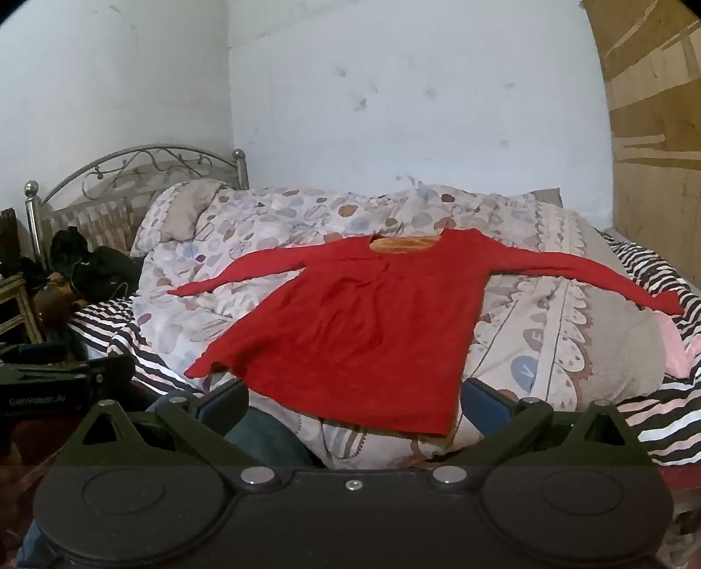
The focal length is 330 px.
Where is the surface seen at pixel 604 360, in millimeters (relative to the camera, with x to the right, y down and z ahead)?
(271, 63, 276)

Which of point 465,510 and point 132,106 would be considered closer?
point 465,510

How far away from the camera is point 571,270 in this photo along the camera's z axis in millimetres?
511

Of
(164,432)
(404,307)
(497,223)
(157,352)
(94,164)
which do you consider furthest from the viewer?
(94,164)

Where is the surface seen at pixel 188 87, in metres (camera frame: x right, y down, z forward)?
(-1.074, -1.387, 1.573)

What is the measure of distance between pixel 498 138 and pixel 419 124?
0.44m

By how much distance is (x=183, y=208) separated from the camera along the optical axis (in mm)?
1085

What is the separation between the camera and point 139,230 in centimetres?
109.4

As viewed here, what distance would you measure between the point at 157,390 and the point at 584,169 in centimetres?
197.0

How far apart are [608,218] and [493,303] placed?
1.54 meters

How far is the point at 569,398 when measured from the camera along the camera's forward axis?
0.26 meters

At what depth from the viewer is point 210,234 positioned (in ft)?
3.44

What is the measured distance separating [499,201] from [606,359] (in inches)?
30.45

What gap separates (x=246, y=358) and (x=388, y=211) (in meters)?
0.68

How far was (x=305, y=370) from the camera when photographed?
38.0 cm

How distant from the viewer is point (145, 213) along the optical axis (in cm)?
147.3

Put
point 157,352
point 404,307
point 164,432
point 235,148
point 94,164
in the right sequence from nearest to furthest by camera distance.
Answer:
point 164,432 → point 404,307 → point 157,352 → point 94,164 → point 235,148

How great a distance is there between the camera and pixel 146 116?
136.3cm

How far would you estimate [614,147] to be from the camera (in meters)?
1.15

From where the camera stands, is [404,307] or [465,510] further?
[404,307]

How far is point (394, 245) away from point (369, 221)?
8.17 inches

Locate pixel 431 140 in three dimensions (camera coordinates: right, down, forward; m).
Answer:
(0.420, -0.884, 1.606)
